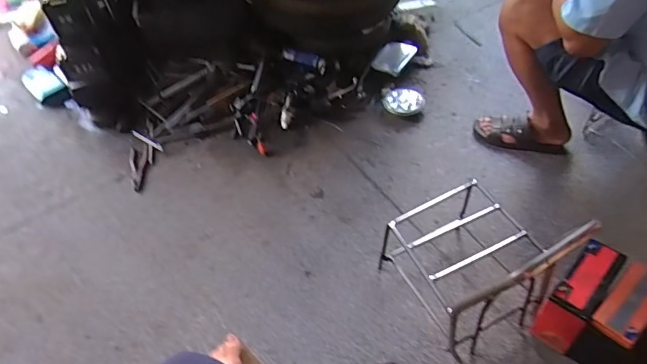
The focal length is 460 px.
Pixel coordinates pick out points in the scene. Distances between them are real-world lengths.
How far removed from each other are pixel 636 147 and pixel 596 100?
9.61 inches

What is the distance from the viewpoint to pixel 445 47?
5.492 ft

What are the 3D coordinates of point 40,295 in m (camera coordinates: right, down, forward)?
(-0.735, 0.295, 1.191)

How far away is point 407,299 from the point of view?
1.072 metres

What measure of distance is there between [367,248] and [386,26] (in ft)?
2.627

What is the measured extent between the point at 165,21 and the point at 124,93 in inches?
11.83

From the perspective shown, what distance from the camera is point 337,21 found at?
155.1cm

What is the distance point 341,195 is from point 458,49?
77.3 centimetres

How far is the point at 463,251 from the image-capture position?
1.129m

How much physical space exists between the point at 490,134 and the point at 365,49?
51.5cm

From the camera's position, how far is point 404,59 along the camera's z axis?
1.571 m

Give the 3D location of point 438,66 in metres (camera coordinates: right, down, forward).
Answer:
(0.395, -0.397, 1.576)

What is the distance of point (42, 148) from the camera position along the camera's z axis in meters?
1.548

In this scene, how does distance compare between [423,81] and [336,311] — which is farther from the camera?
[423,81]

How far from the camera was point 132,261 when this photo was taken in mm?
1233

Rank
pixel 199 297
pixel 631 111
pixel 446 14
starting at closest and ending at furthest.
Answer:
pixel 631 111 → pixel 199 297 → pixel 446 14

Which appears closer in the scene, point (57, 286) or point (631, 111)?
point (631, 111)

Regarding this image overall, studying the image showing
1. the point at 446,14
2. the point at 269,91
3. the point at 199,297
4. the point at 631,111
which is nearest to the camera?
the point at 631,111

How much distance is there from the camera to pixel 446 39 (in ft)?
5.586

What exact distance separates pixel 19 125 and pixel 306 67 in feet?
3.419

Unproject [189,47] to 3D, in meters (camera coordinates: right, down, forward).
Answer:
(-0.495, -0.500, 1.700)

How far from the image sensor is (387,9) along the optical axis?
5.041ft

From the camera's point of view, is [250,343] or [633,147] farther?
[633,147]
